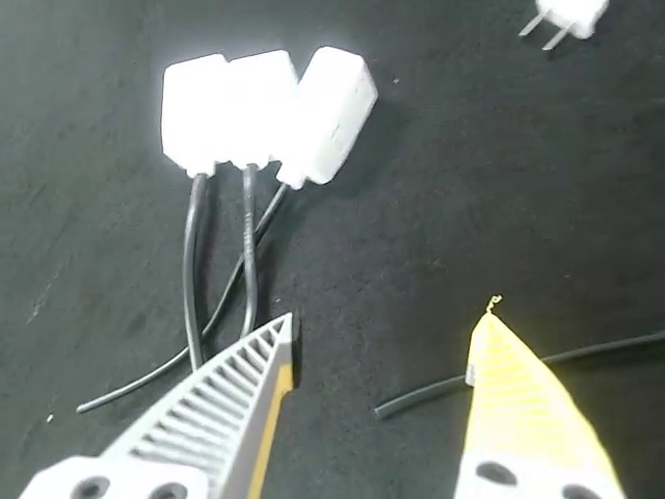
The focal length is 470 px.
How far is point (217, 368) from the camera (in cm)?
10.0
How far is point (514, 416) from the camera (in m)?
0.089
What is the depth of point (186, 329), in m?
0.199
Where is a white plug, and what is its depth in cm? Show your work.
Pixel: (336, 96)
Edge pixels: (290, 185), (355, 55)
Apparent size = sqrt((355 - 290)^2 + (185 - 55)^2) = 145 px
Actual size ≈ 5.7 cm
Distance from the camera = focal length * actual size / apparent size = 470 * 5.7 / 145 = 18.5 cm
